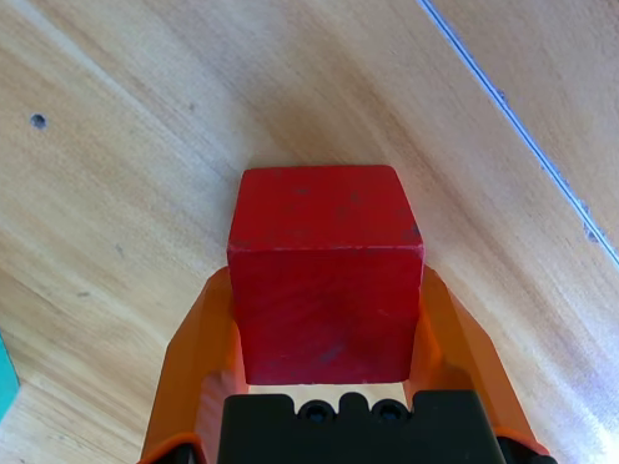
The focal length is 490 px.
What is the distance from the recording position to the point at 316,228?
0.10 metres

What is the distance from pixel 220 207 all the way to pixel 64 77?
0.169 ft

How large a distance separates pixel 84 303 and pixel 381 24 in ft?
0.41

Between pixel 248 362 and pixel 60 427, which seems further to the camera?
pixel 60 427

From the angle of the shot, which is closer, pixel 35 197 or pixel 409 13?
pixel 409 13

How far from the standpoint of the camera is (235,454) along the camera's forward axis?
0.07 m

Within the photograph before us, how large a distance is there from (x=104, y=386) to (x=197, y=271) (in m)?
0.07

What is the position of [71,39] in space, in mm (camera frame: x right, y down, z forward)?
(-57, -46, 117)

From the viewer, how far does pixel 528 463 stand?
81 millimetres

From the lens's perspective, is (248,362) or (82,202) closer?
(248,362)

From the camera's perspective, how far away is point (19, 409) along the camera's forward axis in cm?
19.2

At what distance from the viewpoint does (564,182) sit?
0.436 ft

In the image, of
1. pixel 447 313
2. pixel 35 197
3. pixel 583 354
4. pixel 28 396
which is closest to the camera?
pixel 447 313

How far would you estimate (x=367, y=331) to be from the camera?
0.361 feet

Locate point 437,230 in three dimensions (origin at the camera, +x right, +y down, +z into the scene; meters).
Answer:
(0.036, 0.000, 0.142)

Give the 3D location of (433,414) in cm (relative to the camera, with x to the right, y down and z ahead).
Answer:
(1.9, 2.8, 7.4)

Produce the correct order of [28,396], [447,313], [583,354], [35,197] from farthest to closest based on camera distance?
[28,396] → [583,354] → [35,197] → [447,313]

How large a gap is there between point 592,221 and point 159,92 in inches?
4.78

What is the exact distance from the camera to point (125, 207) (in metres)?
0.14

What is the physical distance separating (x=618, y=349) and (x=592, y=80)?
9.3 centimetres

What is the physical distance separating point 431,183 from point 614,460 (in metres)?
0.15

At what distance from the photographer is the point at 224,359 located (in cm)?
9.9

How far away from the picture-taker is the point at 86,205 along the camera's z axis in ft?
0.46
